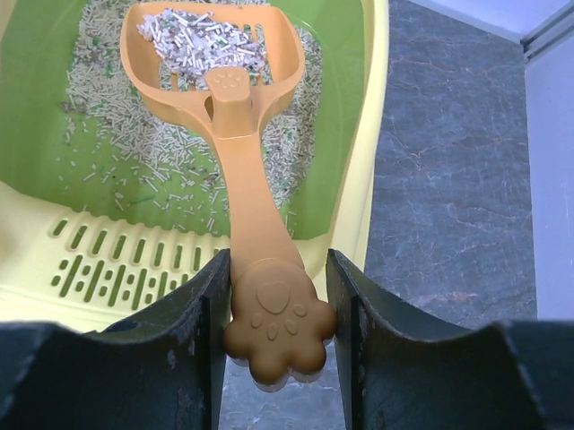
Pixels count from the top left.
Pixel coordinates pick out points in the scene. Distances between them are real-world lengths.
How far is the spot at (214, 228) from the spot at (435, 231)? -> ~0.240m
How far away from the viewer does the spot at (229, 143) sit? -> ~0.160m
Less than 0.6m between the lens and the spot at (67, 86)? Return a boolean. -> True
